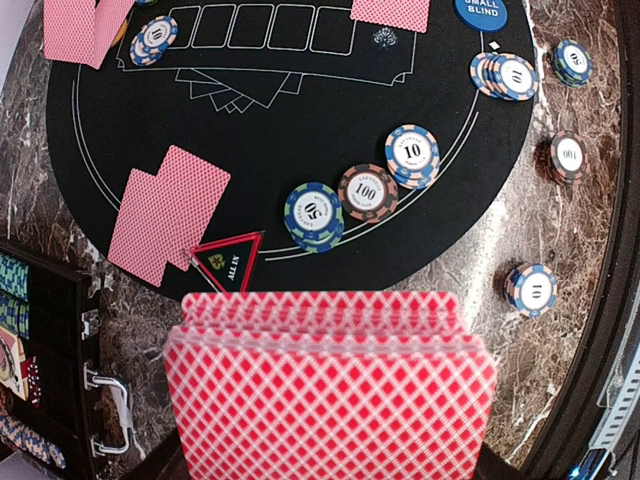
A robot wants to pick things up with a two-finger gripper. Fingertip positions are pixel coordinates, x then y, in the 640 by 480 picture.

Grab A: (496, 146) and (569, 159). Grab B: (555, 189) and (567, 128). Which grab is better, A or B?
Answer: B

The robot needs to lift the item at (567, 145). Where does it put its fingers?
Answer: [[550, 121], [571, 199]]

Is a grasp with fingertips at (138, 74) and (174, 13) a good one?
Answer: Yes

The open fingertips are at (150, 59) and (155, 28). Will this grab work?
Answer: No

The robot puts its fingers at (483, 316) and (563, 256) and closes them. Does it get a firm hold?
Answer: Yes

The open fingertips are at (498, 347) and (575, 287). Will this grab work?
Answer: No

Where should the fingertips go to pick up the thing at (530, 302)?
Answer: [[510, 322], [539, 250]]

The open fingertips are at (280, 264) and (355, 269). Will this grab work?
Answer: No

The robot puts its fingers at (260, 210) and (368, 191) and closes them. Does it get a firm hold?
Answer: Yes

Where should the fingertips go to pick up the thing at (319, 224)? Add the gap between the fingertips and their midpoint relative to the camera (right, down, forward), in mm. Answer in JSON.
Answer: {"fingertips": [[275, 218], [357, 219]], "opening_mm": 60, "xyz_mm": [3, -16, 250]}

